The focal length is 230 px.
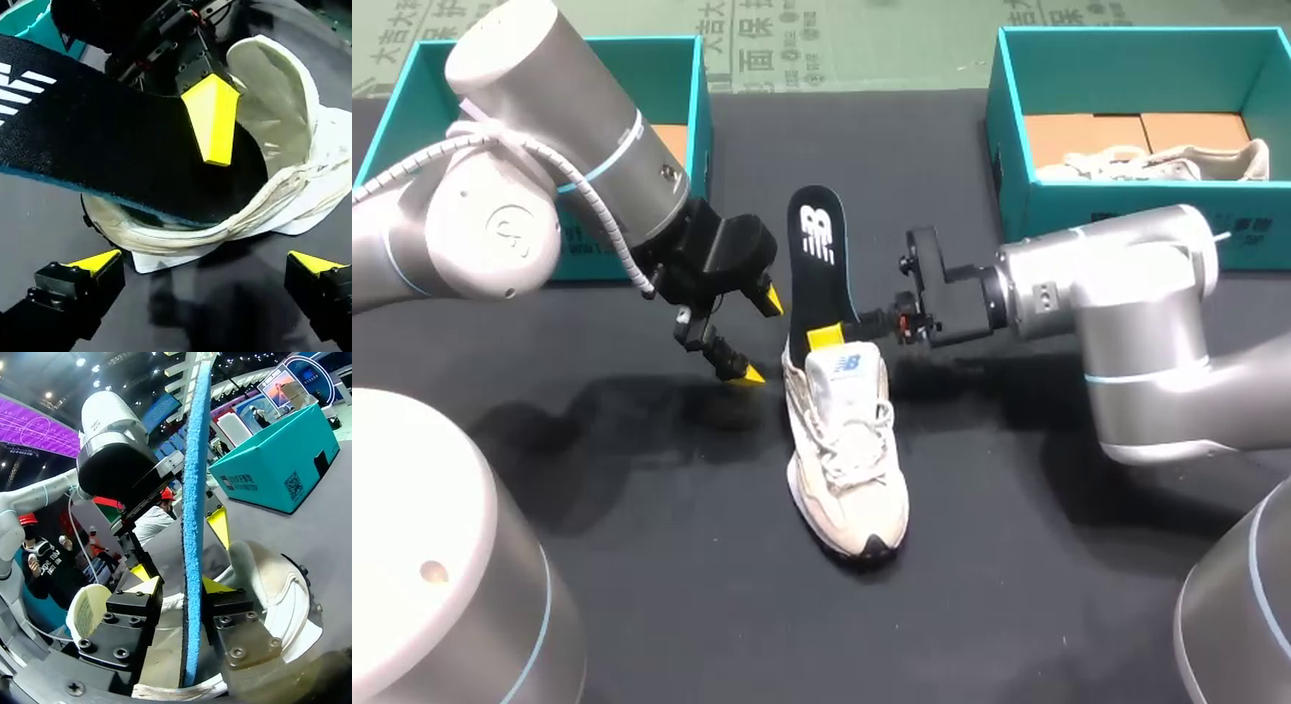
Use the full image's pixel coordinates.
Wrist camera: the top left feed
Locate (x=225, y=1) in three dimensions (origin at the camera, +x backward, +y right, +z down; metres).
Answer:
(-0.109, 0.026, -0.110)

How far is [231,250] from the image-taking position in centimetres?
19.5

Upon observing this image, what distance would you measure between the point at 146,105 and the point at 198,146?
0.102 ft

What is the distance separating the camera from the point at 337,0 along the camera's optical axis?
7.263 feet

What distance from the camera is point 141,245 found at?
0.445 feet

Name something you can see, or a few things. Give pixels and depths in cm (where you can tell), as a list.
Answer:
- insole (41, 121): 6.0 cm
- shoe (311, 155)

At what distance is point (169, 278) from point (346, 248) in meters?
0.18

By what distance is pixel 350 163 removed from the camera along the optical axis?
0.509 ft

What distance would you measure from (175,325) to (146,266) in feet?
0.20

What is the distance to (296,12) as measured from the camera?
1.451ft

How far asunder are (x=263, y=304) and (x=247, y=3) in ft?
2.24

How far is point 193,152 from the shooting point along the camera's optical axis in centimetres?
10.3

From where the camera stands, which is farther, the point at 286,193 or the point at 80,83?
the point at 286,193

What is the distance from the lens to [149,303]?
18.2cm

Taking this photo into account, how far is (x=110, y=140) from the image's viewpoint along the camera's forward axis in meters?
0.08

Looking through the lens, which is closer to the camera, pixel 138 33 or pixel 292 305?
pixel 138 33

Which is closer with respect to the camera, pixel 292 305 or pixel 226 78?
pixel 226 78

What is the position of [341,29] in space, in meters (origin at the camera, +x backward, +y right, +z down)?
(-1.645, 1.804, -1.726)
